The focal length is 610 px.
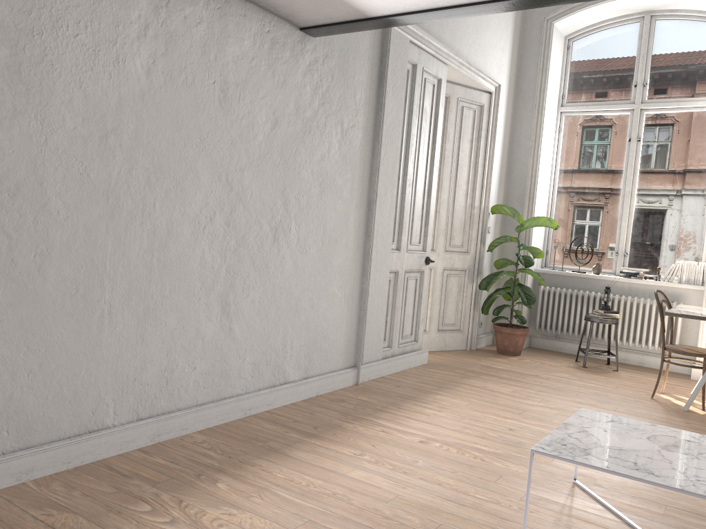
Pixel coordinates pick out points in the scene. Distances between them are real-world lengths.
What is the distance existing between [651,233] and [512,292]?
1722 mm

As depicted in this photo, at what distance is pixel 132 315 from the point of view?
3.07 m

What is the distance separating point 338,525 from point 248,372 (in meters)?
1.50

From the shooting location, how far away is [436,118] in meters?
5.64

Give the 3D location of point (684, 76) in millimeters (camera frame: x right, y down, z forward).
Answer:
(3605, -2109, 6653)

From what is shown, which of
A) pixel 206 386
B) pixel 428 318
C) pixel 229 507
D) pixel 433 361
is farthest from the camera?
pixel 428 318

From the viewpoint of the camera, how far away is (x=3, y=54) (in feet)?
7.98

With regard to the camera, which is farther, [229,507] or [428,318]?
[428,318]

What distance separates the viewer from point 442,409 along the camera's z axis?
14.2 feet

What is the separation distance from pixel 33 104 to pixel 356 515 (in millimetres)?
2204

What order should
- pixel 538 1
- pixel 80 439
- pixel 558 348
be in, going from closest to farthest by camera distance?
1. pixel 80 439
2. pixel 538 1
3. pixel 558 348

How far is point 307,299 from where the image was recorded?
4.25 meters

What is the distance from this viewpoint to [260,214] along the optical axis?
3.77m

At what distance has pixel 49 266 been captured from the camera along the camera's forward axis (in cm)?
268

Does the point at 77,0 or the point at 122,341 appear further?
the point at 122,341

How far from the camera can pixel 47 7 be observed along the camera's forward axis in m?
2.56

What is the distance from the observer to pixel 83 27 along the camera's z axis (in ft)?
8.85

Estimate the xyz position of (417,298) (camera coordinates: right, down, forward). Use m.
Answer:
(0.60, 0.27, 5.72)

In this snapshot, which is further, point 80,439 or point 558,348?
point 558,348

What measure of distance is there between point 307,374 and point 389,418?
691mm

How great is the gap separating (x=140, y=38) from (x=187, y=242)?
3.43ft

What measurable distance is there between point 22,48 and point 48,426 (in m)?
1.63

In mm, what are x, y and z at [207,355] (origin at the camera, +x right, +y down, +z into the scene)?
(-840, 492, 3520)
